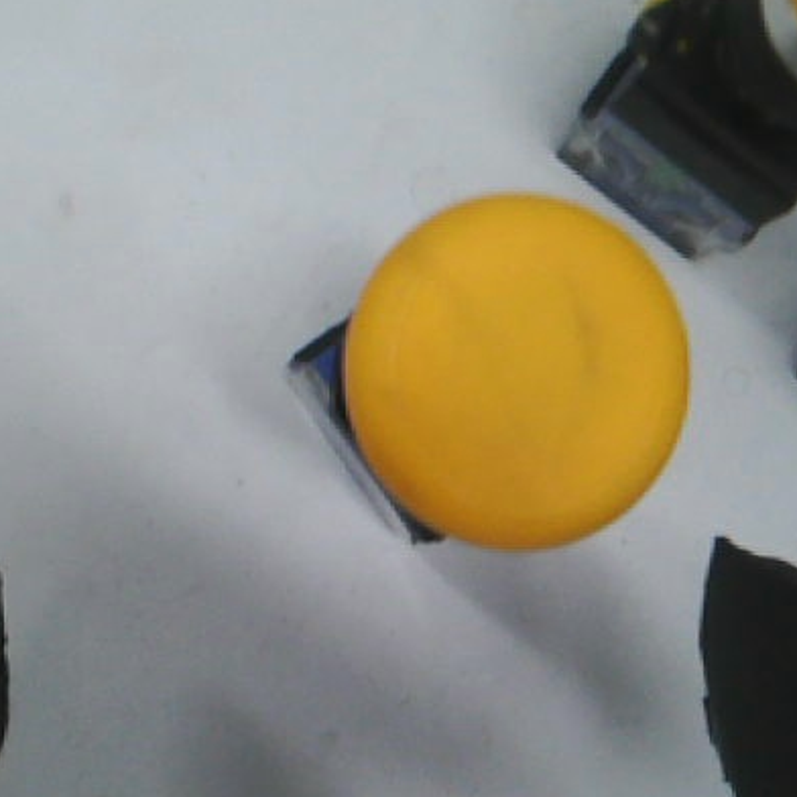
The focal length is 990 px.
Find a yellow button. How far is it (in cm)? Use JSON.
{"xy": [517, 356], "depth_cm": 10.7}
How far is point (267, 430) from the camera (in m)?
0.177
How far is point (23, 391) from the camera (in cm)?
17.2
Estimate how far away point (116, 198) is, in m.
0.177
